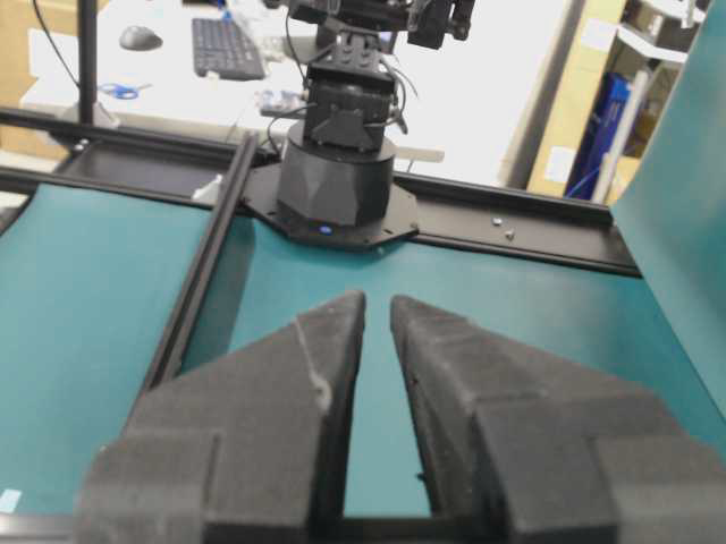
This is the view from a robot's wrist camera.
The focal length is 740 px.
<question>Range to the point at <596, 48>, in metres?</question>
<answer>2.318</answer>
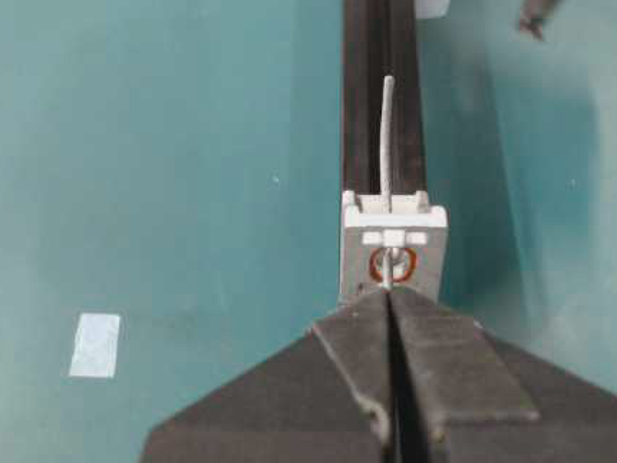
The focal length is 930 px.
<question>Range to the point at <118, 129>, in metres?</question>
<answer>0.273</answer>
